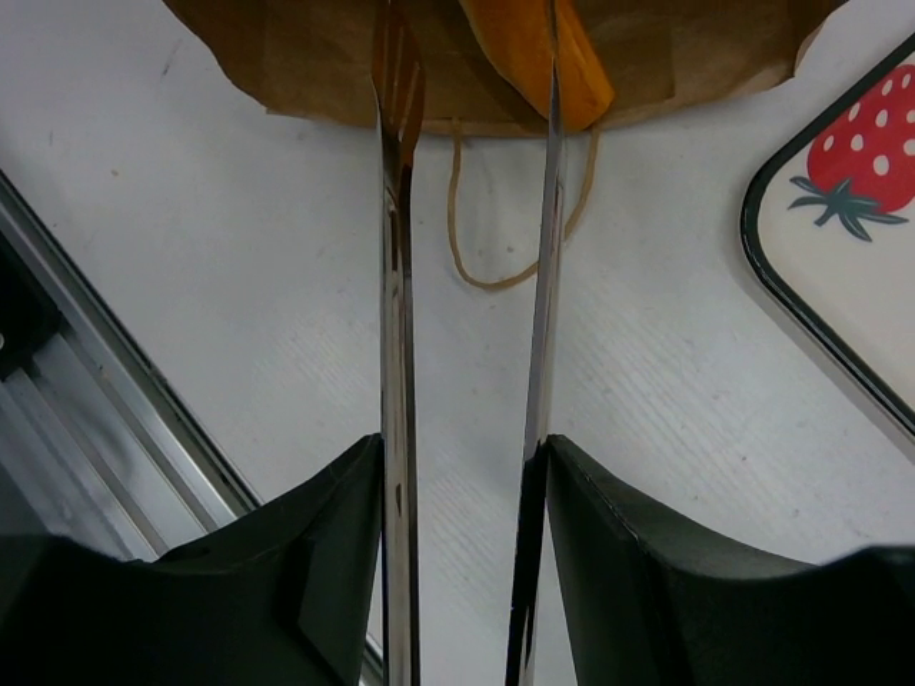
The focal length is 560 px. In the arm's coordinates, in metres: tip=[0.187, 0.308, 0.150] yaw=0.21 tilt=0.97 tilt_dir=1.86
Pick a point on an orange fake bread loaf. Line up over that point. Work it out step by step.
Orange fake bread loaf: pixel (501, 36)
Where the gripper would land: (501, 411)
Gap right in the picture: about 0.005 m
Gap up in the picture: about 0.168 m
Picture right, in the arm's axes = (cos(yaw), sin(yaw)) = (cos(0.21), sin(0.21)) = (0.978, 0.208)
Picture up, in the arm's axes = (-sin(yaw), cos(yaw)) = (-0.208, 0.978)
Move = gap right * picture right + gap up * picture up = 0.005 * (0.978, 0.208) + 0.168 * (-0.208, 0.978) = (-0.030, 0.165) m
Target = tip + move = (0.187, 0.308) + (-0.030, 0.165) = (0.157, 0.473) m
Length of the move = sqrt((-0.030)^2 + 0.165^2) = 0.168 m
Already lined up (within 0.02 m)? 0.168 >= 0.02, so no
